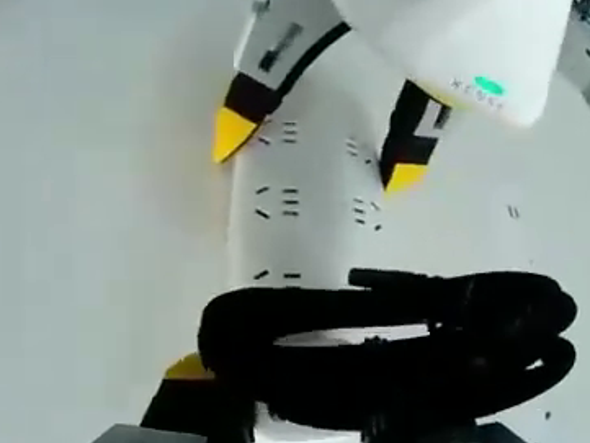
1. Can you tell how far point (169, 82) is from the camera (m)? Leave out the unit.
0.220
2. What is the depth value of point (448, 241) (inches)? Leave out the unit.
9.9
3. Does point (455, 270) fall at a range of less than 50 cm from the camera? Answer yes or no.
Yes.
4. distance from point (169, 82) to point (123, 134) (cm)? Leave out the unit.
5.4
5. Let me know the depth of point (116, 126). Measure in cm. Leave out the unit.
19.4
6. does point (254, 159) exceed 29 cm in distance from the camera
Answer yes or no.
No.
